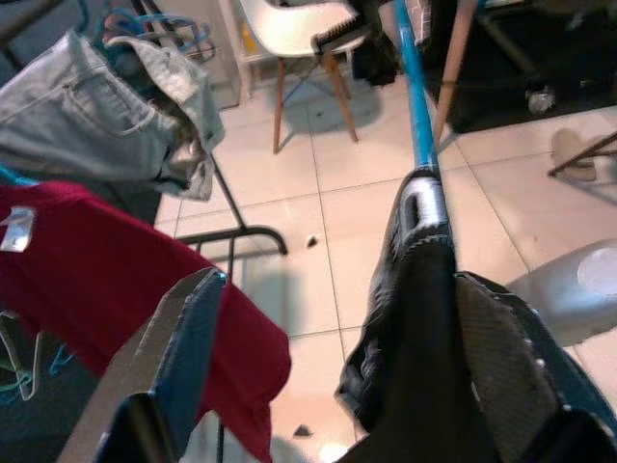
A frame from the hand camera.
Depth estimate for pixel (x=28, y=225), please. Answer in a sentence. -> It's roughly 35.7 cm from the lens.
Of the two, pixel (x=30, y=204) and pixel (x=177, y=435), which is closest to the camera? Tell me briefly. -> Should be pixel (x=177, y=435).
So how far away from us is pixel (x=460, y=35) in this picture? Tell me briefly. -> Somewhere near 101.0 cm.
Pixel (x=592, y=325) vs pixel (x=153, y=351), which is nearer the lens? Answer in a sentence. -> Pixel (x=153, y=351) sits closer.
